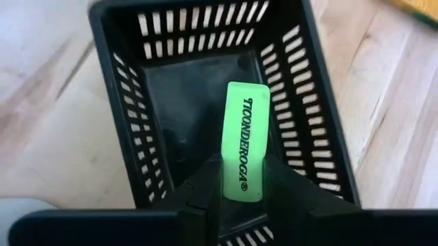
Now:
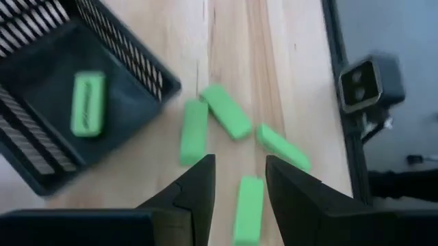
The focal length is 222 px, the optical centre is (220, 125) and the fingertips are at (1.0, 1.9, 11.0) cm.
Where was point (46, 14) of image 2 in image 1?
[232, 34]
